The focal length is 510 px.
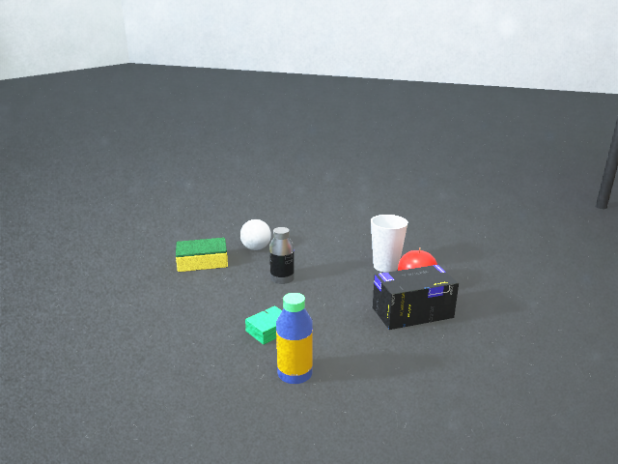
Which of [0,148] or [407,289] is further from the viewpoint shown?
[0,148]

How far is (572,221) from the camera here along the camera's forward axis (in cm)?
128.0

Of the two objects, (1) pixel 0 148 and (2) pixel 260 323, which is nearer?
(2) pixel 260 323

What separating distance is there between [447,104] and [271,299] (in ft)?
6.935

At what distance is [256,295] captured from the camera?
96.1 centimetres

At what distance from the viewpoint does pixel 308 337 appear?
0.716 m

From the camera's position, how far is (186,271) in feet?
3.431

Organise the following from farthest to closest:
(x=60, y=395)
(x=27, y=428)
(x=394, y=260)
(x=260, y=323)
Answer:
(x=394, y=260) → (x=260, y=323) → (x=60, y=395) → (x=27, y=428)

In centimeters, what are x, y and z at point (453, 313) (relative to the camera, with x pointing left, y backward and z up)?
(-25.1, -88.6, -14.2)

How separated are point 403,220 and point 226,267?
0.376m

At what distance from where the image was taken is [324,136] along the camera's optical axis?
6.843 feet

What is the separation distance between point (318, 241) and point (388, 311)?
0.363m

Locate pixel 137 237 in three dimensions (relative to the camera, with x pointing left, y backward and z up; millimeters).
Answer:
(402, -1197, -12)

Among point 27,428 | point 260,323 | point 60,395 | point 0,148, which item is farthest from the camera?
point 0,148

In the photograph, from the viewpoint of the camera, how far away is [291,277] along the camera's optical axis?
3.289ft

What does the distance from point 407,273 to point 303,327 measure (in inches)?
10.49

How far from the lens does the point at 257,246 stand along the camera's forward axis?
1.107 meters

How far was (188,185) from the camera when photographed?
1.537m

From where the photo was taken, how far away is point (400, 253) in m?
1.033

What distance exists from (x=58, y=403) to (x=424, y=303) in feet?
1.878

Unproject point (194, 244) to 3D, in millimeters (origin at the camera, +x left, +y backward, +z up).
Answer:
(240, -1072, -25)

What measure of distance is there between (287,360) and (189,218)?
67.2cm
